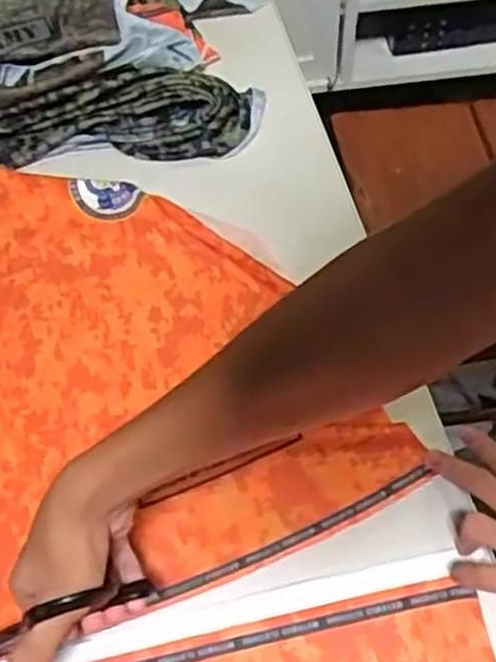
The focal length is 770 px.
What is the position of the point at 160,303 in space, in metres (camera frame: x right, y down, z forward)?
(-0.075, -0.024, 0.645)

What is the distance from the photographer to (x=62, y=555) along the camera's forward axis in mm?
414

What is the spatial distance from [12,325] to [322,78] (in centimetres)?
88.4

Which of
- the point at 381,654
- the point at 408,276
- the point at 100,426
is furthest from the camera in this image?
the point at 100,426

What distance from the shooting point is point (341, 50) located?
130.3cm

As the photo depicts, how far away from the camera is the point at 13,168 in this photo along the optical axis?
0.735 meters

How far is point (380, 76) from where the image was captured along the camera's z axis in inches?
53.30

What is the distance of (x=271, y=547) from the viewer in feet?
1.762

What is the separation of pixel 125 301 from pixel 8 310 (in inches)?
4.04

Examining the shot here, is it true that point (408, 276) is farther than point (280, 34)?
No

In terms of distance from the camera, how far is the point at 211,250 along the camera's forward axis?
0.661 metres

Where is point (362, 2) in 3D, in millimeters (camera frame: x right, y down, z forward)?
(188, -539, 1233)

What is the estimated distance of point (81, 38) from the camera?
73.2 cm

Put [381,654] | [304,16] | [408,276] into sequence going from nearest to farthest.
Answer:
[408,276] → [381,654] → [304,16]

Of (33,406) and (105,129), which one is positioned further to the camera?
(105,129)

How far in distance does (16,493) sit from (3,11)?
0.473m

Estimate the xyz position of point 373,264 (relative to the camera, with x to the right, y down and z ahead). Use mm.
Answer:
(57, -31, 352)

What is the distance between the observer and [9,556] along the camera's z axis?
550 mm

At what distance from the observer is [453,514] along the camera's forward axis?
1.770 feet

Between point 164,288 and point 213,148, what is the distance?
154 millimetres

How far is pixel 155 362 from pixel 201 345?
1.57 inches

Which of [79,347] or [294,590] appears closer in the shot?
[294,590]

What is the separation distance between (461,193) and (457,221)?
14 millimetres
